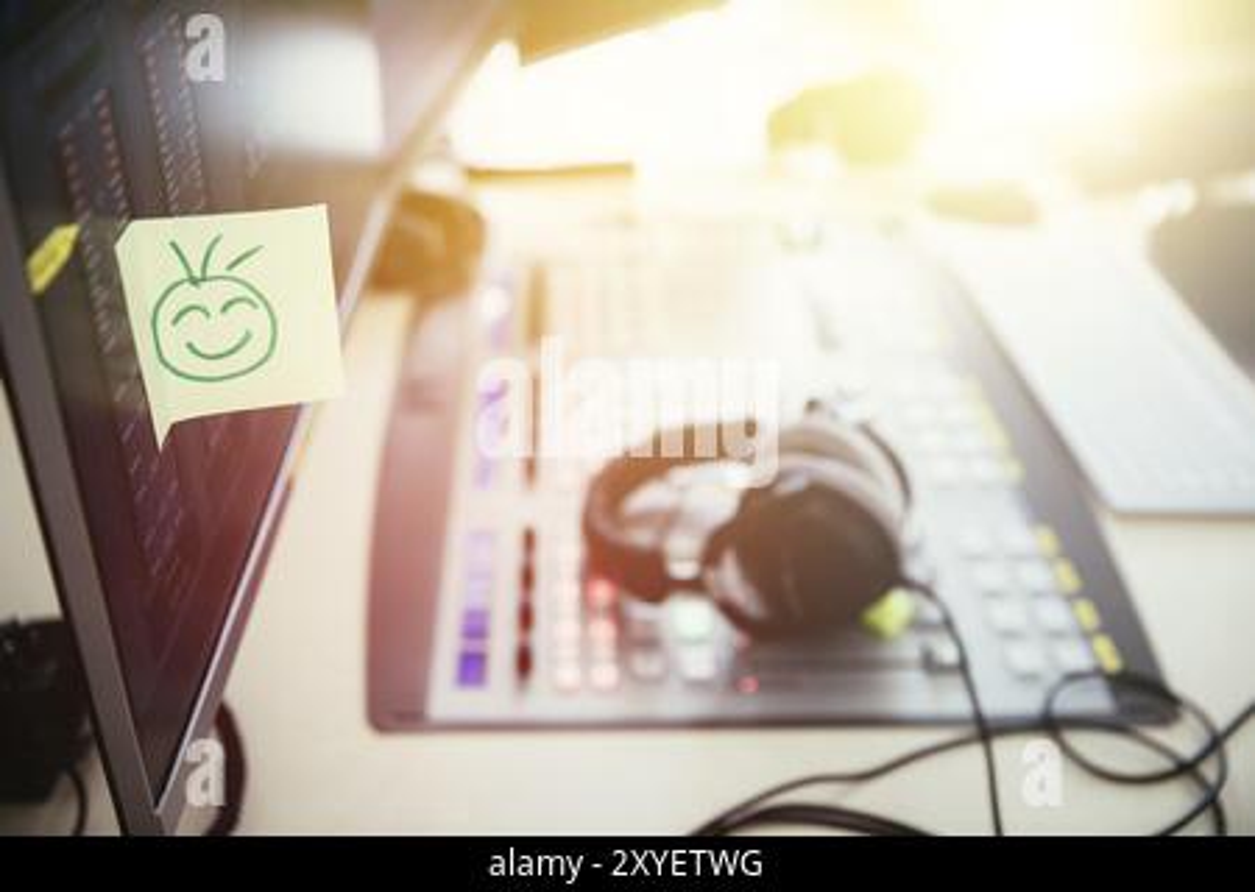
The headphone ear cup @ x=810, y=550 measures 91 mm across.
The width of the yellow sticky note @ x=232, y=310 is 76 mm.
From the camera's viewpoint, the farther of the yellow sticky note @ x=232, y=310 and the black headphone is the black headphone.
